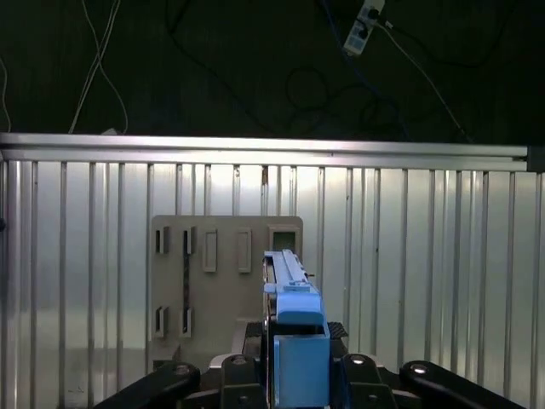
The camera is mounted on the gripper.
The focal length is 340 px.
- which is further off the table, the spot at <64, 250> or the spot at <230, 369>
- the spot at <230, 369>
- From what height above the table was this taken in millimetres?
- around 474 mm
